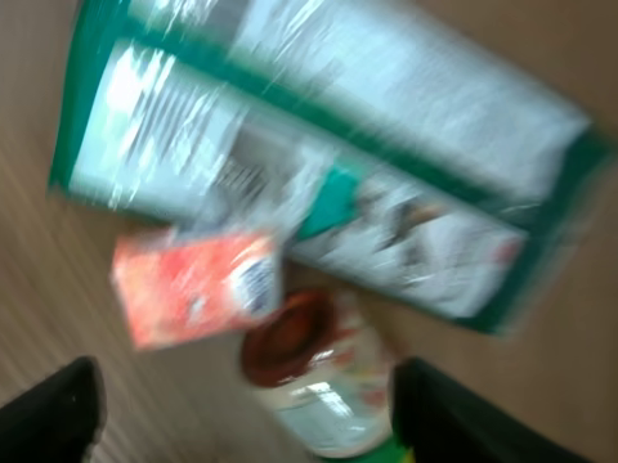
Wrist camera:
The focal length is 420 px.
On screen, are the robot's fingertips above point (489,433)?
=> Yes
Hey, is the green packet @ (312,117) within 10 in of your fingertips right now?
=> Yes
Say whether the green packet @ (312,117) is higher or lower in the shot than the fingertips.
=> Higher
